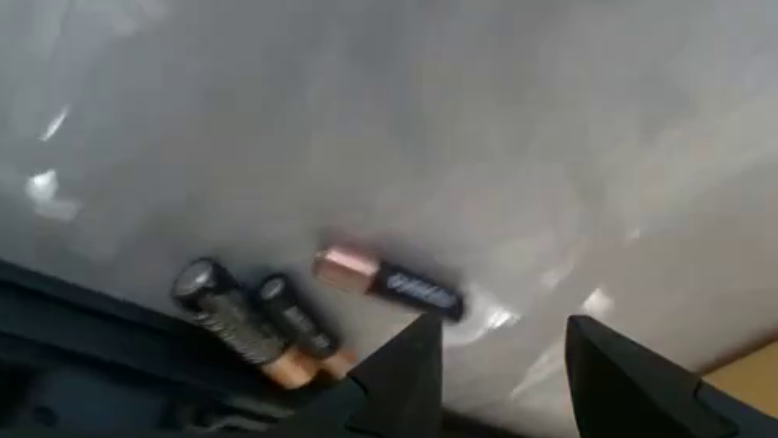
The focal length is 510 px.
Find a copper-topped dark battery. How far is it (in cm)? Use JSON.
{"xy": [208, 296], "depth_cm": 12.9}
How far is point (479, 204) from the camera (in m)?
0.131
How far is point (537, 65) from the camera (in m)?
0.105
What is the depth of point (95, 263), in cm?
13.6
